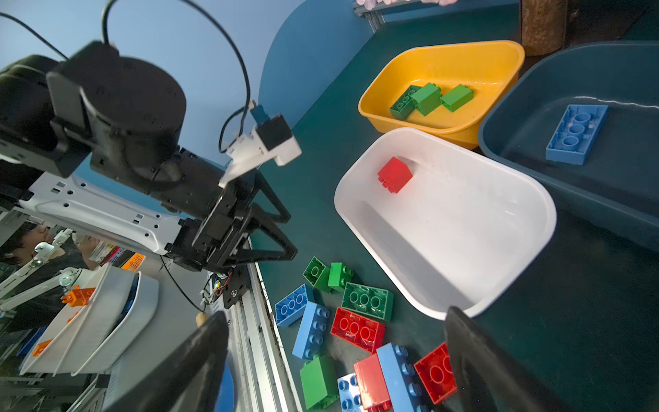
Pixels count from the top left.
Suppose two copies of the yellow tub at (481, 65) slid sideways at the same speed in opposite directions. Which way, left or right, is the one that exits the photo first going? right
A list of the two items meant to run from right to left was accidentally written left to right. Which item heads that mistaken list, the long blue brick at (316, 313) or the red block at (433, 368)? the long blue brick
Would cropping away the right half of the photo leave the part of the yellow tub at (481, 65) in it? no
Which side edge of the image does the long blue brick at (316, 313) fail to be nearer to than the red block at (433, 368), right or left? right
